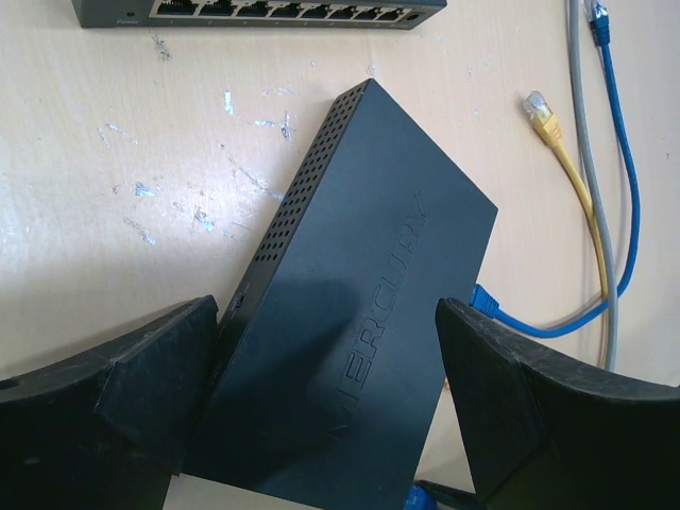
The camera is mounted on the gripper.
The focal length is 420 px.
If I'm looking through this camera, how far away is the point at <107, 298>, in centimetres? about 13.2 centimetres
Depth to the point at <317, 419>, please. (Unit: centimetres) about 14.5 centimetres
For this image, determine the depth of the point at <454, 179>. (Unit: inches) about 7.5 inches
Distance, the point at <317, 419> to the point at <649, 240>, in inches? about 16.1 inches
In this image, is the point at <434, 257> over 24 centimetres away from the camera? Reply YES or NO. NO
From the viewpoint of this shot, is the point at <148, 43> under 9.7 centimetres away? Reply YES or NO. NO
